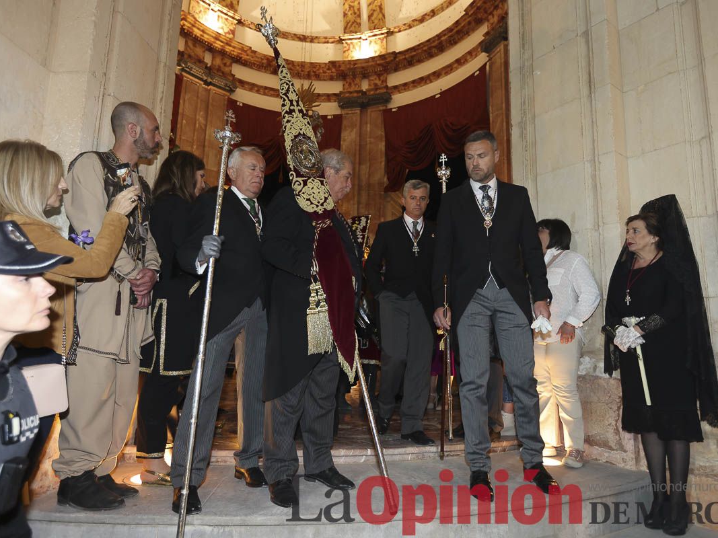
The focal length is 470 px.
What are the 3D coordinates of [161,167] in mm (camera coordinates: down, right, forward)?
(-627, -1213, 2865)

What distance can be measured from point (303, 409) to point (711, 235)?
9.85 ft

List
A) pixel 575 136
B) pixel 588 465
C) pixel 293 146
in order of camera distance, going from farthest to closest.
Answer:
pixel 575 136 > pixel 588 465 > pixel 293 146

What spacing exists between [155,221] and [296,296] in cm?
98

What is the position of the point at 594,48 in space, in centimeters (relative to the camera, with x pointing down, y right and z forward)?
(-182, 194, 385)

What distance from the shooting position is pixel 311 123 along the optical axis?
2690mm

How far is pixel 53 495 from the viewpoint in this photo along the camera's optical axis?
2.26 meters

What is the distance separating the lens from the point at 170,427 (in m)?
2.67

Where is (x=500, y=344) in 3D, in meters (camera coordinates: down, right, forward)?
(0.43, 0.81, 2.68)

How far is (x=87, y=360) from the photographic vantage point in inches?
85.0

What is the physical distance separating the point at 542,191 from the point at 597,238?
660mm

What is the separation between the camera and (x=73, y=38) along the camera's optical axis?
9.49ft

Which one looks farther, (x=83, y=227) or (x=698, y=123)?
(x=698, y=123)

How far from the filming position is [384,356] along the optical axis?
3682mm

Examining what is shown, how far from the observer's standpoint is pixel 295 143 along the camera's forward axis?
2454 mm

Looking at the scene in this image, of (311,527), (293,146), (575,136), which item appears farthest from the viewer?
(575,136)

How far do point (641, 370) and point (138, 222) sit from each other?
122 inches

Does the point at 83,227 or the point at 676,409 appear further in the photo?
the point at 676,409

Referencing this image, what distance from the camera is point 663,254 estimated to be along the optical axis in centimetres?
301

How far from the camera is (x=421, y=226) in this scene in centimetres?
400

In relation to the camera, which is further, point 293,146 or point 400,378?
point 400,378

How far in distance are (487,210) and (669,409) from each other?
5.31 ft

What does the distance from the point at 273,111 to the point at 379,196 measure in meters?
3.24
